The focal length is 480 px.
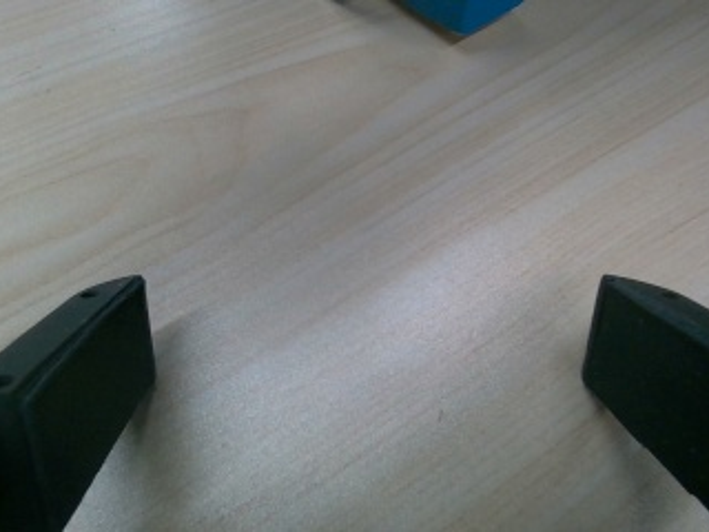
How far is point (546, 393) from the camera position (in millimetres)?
102

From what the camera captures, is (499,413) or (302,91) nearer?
(499,413)

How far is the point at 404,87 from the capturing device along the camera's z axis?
140mm

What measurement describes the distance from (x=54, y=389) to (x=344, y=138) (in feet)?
0.31

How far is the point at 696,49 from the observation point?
156mm

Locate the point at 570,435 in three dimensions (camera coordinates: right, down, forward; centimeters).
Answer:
(4.3, 3.4, 9.8)

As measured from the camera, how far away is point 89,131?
126 millimetres

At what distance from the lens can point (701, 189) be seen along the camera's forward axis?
0.426 ft

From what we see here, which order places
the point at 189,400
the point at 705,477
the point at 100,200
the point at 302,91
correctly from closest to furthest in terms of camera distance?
the point at 705,477, the point at 189,400, the point at 100,200, the point at 302,91

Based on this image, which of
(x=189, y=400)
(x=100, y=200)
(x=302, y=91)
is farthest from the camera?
(x=302, y=91)

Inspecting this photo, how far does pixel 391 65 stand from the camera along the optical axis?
0.14 metres

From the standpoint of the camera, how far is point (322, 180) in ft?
0.40

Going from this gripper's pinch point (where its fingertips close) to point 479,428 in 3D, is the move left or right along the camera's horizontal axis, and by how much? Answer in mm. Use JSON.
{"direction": "right", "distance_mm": 24}

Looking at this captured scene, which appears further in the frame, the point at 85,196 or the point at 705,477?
the point at 85,196

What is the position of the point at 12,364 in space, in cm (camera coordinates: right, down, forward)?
(-4.3, 1.3, 5.8)

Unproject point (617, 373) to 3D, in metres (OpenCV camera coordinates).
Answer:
(0.043, 0.018, 0.083)

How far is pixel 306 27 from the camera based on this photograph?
0.15 metres

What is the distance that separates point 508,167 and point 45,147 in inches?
4.85

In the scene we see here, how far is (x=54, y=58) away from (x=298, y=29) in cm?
7.5

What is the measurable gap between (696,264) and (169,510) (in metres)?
0.13

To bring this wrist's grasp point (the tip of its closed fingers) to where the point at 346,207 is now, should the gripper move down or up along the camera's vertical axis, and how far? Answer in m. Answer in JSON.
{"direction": "up", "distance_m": 0.022}

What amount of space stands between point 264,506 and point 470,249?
0.235 ft

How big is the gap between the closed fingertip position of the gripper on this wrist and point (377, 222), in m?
0.02

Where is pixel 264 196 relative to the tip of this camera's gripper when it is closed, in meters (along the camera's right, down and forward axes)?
(-0.024, -0.025, 0.006)

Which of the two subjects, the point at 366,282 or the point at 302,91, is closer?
the point at 366,282

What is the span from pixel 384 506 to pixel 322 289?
46 millimetres

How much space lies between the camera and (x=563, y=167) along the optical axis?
130 mm
